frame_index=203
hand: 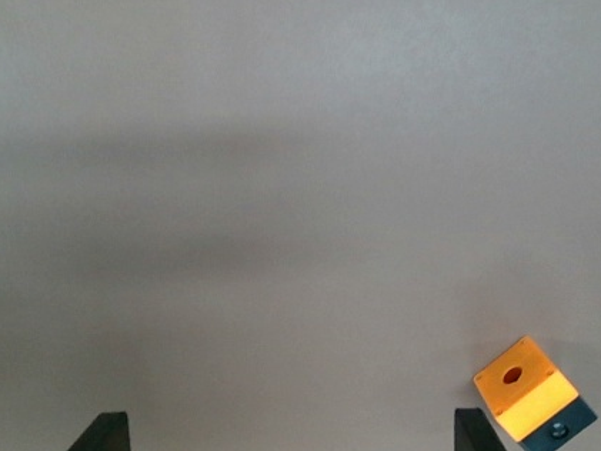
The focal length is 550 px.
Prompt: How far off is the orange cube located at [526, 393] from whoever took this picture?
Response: 48.2 centimeters

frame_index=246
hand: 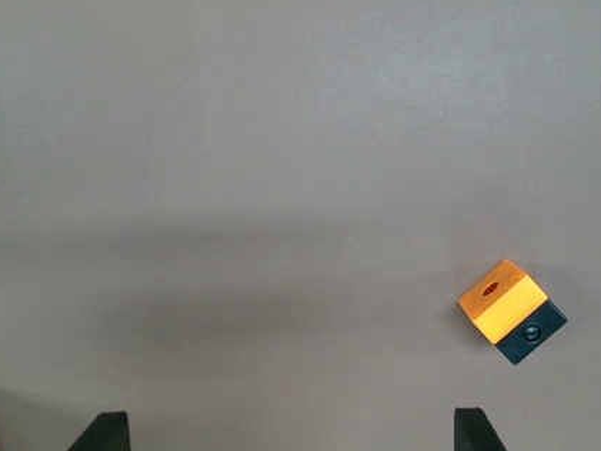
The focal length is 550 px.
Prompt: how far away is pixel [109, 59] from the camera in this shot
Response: 59.8 centimeters

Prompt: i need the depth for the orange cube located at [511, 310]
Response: 53.2 centimeters

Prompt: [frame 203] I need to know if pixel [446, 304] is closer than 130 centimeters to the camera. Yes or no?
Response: Yes

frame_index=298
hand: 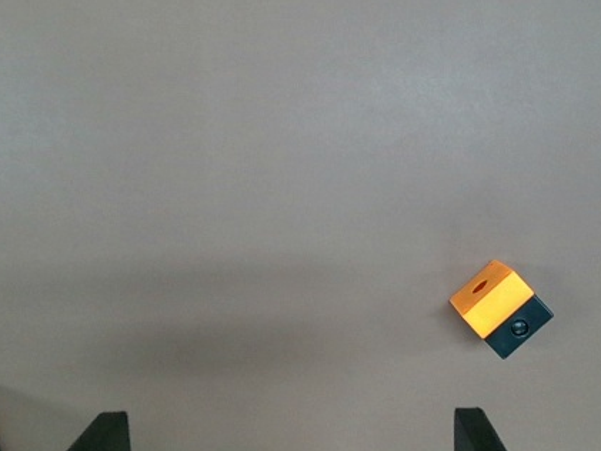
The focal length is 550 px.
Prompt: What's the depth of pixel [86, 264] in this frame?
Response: 66.5 centimeters

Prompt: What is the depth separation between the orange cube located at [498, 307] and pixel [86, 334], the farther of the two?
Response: 11.8 centimeters

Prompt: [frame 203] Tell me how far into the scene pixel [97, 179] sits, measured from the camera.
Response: 51.7 centimeters

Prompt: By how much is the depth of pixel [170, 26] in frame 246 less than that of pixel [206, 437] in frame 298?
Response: 9.2 centimeters

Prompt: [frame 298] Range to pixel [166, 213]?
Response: 65.0 centimeters

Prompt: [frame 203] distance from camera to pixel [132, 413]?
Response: 57.4 centimeters

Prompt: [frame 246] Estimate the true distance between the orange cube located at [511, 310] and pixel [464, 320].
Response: 8.8 centimeters

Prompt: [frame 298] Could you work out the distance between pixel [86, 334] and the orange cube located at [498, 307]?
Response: 47.6 centimeters

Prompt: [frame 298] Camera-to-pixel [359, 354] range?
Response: 65.2 centimeters

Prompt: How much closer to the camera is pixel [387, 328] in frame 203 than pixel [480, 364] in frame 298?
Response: 9.4 centimeters

